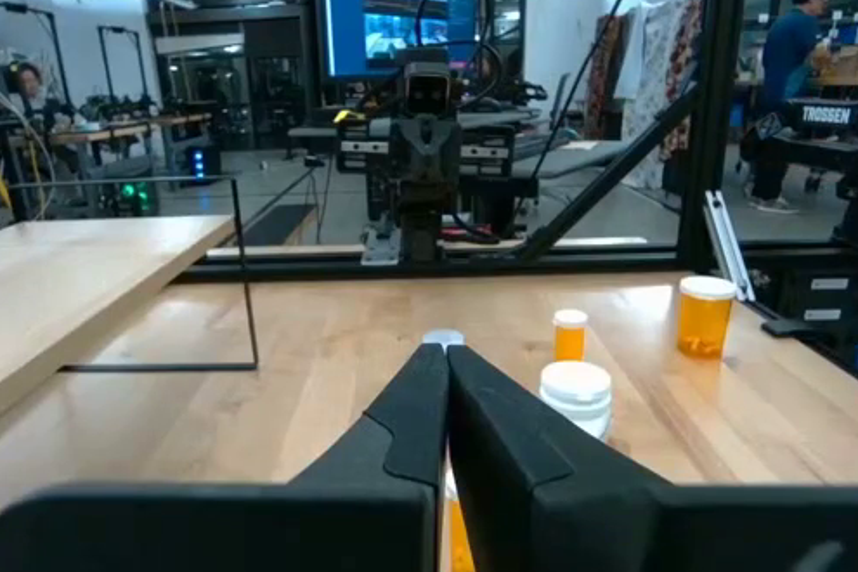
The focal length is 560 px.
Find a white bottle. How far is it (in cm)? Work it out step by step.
Location: (578, 392)
Edge pixels: (541, 373), (611, 408)
Apparent size = √((611 − 541)² + (408 − 373)²) = 78 px
True size ≈ 4.1 cm
Distance = focal length × true size / apparent size = 560 × 4.1 / 78 = 29.4 cm
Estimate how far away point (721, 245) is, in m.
0.67
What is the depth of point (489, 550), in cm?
7.4
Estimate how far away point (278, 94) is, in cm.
460.2
